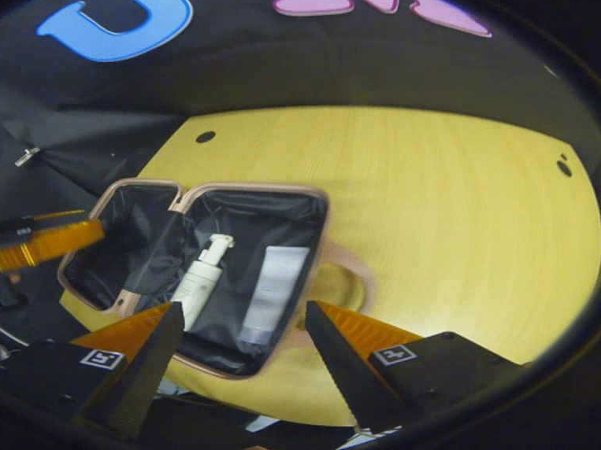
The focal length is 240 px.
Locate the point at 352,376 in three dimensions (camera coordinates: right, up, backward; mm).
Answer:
(27, -67, -74)

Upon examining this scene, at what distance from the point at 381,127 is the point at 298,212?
0.960 feet

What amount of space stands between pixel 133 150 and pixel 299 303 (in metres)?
0.742

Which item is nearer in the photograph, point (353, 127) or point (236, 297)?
point (236, 297)

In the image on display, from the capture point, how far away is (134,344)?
71 mm

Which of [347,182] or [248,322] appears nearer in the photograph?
[248,322]

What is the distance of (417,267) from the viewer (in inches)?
11.38

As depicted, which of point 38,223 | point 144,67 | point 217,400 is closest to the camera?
point 217,400

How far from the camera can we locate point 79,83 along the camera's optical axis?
261mm

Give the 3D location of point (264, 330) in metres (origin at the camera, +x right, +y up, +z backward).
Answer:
(-0.036, -0.145, -0.260)

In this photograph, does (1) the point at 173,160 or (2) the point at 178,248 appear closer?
(2) the point at 178,248

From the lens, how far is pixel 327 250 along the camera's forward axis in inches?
10.86

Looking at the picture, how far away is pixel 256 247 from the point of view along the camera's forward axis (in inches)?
12.52

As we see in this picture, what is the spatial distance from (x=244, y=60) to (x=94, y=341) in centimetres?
50.8

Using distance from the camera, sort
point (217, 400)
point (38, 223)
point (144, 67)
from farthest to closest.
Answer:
point (38, 223) → point (144, 67) → point (217, 400)

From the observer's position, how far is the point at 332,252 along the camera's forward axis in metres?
0.277

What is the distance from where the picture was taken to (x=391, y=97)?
0.390 metres

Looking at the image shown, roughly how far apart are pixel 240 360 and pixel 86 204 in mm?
915

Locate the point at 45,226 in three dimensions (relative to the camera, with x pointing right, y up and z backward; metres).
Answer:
(-0.946, 0.003, -0.492)

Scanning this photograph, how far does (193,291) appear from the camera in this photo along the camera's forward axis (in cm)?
27.3

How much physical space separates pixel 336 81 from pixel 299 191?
0.299m

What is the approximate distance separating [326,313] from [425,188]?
318 mm

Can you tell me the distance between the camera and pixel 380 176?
371 mm
